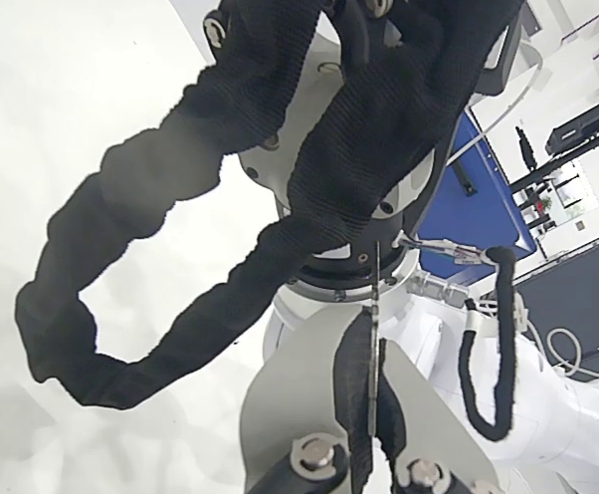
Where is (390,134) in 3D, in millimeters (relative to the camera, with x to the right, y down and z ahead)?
(23, -28, 124)

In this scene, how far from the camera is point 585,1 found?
5.791 meters

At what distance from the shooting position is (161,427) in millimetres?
315

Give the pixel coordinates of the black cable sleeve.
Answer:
[320,143]

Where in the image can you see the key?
(375, 283)

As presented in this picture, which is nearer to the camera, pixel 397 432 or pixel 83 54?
pixel 397 432

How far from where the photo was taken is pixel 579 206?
540.2 cm

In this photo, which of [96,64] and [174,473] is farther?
[96,64]

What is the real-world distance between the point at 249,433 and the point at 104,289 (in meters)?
0.281

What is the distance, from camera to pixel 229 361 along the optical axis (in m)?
0.402

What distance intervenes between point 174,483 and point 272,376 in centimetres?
23.6

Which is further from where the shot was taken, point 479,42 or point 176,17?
point 176,17

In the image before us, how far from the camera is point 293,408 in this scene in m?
0.100

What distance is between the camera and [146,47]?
58.4cm

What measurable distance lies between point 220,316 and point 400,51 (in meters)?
0.092

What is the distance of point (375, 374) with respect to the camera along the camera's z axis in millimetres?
114

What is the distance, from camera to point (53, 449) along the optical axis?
257mm

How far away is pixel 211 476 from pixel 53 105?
30.8 cm

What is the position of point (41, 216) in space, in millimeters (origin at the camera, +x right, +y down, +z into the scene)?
(-169, -18, 347)
